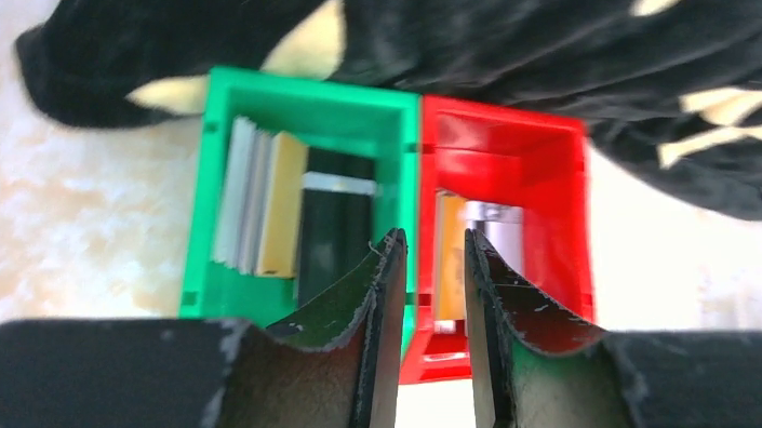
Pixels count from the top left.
Q: lateral offset of the green bin at (351,120) from the gripper fingers in cm? Just the number. Count right as positive.
A: -5.5
Q: In the left-right direction, how far is the red bin at (502,154) from the fingers in cm? Just the number. Positive means right.
A: 5.4
Q: Looking down the gripper's axis, how far ahead of the tips is the green bin at (351,120) in cm? Just the number.
A: 14.6
